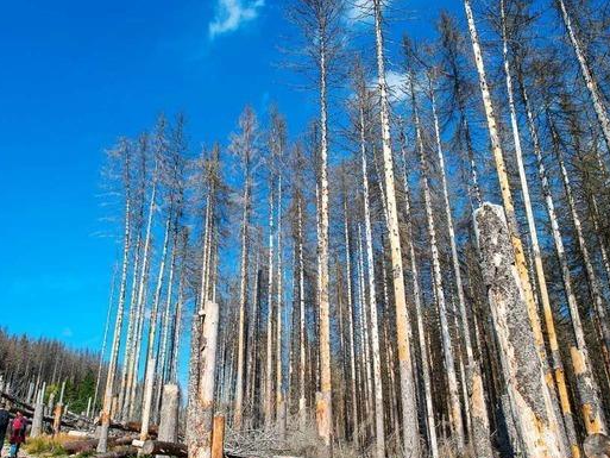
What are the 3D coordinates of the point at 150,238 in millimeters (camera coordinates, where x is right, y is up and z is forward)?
(-7015, -437, 21238)

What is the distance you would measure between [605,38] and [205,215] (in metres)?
16.9

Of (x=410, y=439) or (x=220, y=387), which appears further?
(x=220, y=387)

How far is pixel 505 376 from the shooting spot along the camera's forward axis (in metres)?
3.67

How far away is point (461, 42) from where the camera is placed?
46.6ft

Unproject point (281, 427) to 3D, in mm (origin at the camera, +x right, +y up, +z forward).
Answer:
(-704, -5901, 13734)

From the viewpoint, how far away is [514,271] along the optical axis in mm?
3903

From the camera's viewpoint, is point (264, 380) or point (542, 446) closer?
point (542, 446)

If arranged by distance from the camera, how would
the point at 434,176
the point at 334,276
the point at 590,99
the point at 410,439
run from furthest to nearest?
1. the point at 334,276
2. the point at 434,176
3. the point at 590,99
4. the point at 410,439

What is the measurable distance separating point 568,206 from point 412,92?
6.39m

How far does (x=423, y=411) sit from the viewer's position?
22661 millimetres

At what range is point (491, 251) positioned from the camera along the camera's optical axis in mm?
4002

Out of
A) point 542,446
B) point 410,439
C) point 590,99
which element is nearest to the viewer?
point 542,446

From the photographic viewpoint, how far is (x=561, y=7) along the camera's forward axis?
10452 mm

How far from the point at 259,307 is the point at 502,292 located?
934 inches

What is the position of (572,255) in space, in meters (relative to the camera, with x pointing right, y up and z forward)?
(9.78, -0.96, 16.71)

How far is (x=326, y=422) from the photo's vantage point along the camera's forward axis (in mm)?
10306

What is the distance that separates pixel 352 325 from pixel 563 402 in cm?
1176

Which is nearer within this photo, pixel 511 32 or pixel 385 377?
pixel 511 32

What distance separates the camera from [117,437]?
48.4 ft

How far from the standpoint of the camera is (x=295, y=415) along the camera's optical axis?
15845mm

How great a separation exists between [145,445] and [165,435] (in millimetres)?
2733

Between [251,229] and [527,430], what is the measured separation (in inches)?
716
